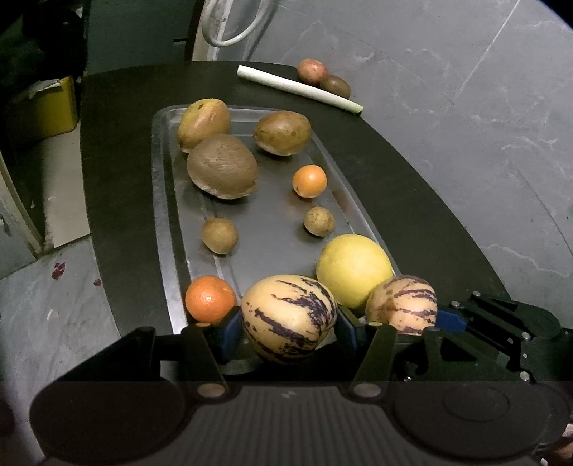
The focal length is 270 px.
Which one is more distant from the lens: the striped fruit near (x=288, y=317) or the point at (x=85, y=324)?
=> The point at (x=85, y=324)
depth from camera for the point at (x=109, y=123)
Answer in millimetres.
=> About 241 mm
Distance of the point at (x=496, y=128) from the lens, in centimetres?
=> About 28.2 cm
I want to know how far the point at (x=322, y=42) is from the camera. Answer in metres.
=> About 0.453 m
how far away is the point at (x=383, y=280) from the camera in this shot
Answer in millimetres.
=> About 177 mm
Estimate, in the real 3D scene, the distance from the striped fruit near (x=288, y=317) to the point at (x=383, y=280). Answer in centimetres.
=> About 8.4 cm
